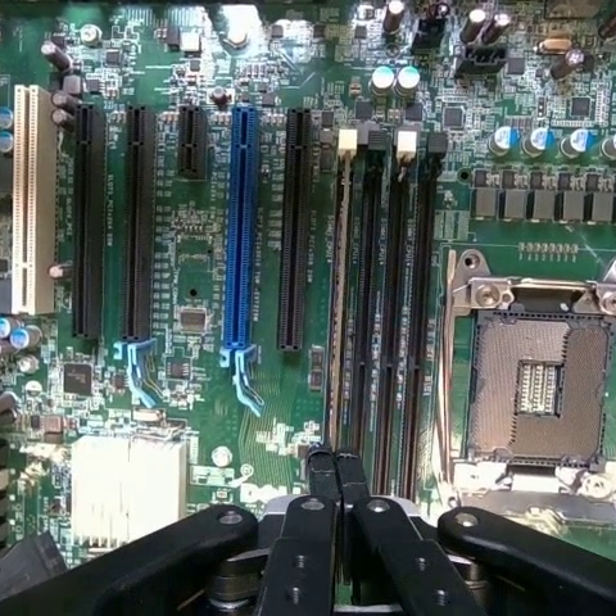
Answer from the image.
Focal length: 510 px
| breadth of the empty processor socket @ (x=539, y=386) | 0.047m |
| the motherboard @ (x=198, y=386) depth from viewpoint | 0.203m |
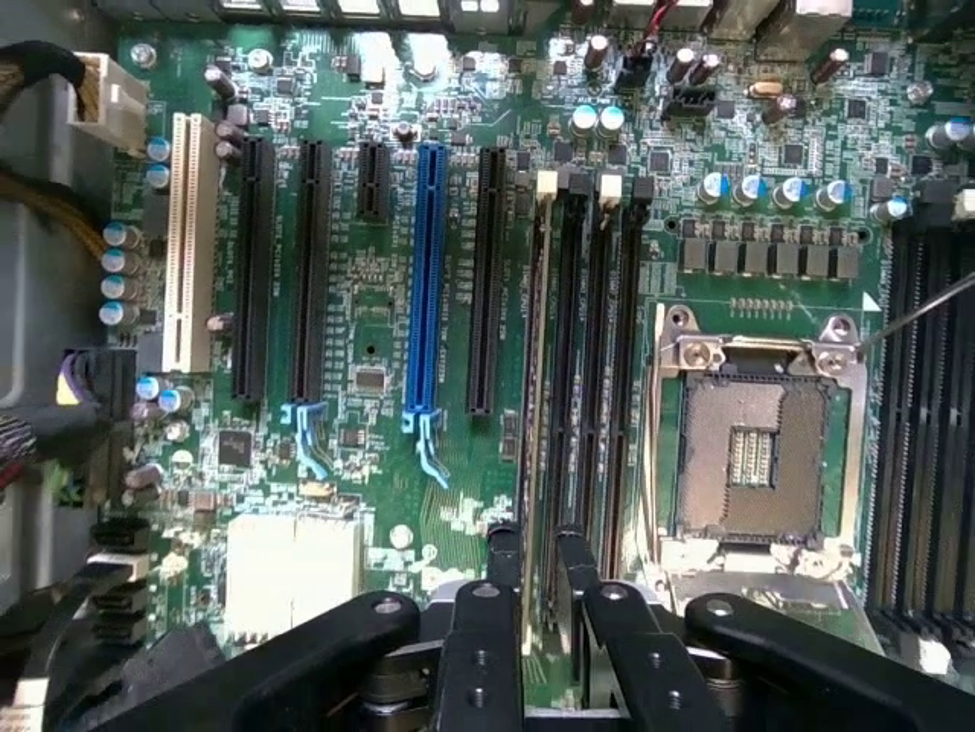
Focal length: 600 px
| breadth of the open processor socket @ (x=750, y=459) | 0.074m |
| the open processor socket @ (x=750, y=459) depth from viewpoint | 0.208m |
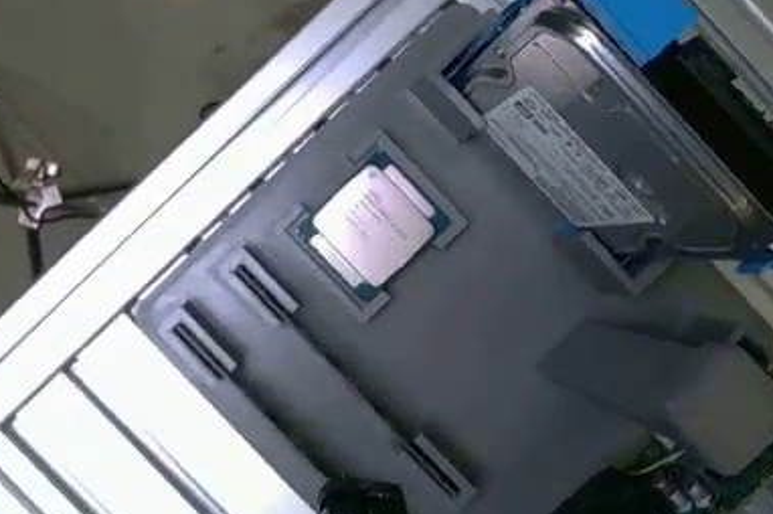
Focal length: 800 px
| breadth of the silver processor chip @ (x=373, y=227) | 0.050m |
| the silver processor chip @ (x=373, y=227) depth from viewpoint | 0.343m |
